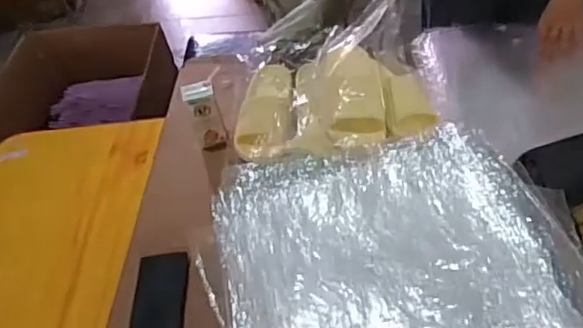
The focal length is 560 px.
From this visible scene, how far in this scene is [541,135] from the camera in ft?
3.08

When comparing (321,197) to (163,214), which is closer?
(321,197)

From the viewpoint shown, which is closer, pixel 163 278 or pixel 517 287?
pixel 517 287

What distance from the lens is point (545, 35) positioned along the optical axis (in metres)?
1.14

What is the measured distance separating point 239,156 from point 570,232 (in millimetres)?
645

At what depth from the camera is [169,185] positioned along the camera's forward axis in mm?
1091

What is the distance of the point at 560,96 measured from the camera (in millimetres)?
1022

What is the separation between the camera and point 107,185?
3.770 ft

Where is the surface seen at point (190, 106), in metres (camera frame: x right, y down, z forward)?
(-0.184, -0.109, 1.081)

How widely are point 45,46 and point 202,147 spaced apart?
864 millimetres

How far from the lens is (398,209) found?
25.56 inches

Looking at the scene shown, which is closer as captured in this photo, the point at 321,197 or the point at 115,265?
the point at 321,197

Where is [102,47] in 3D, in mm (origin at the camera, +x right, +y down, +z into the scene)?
(-593, -372, 1860)

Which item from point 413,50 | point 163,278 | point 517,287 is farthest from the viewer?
point 413,50

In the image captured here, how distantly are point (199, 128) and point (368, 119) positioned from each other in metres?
0.36

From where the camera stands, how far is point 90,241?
105.7cm

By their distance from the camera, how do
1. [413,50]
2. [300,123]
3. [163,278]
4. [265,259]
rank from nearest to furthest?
1. [265,259]
2. [163,278]
3. [300,123]
4. [413,50]

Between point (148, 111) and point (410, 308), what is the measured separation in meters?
1.16

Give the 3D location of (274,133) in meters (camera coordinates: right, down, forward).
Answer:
(-0.030, -0.059, 1.084)

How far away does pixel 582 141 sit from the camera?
0.83 metres

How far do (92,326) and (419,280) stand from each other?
0.58 m

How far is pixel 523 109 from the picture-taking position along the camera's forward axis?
102.2cm

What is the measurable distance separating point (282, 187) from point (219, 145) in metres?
0.47
